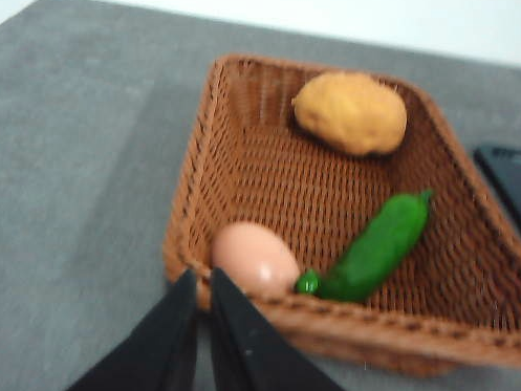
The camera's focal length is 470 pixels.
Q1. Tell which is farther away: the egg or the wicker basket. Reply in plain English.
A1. The wicker basket is deeper.

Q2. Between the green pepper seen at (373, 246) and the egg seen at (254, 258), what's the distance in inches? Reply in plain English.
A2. About 3.2 in apart.

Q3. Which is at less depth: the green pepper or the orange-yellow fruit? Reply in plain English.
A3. the green pepper

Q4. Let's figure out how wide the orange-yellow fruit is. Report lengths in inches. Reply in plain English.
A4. Best guess: 3.7 in.

